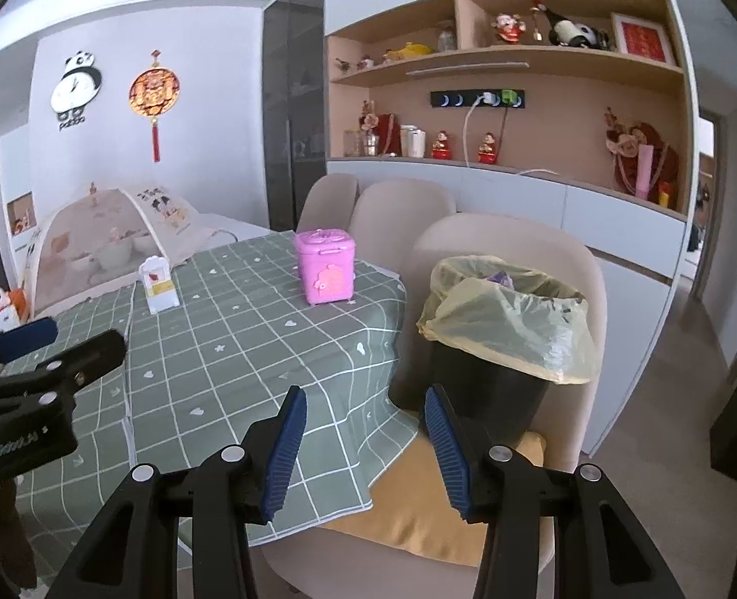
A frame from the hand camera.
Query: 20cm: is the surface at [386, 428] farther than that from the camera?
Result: yes
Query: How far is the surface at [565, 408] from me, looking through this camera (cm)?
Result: 43.6cm
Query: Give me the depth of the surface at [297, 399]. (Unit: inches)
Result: 4.3in
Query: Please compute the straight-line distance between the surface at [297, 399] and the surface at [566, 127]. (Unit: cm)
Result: 135.6cm
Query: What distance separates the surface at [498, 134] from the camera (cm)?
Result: 115.5cm
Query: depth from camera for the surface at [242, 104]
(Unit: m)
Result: 1.896m
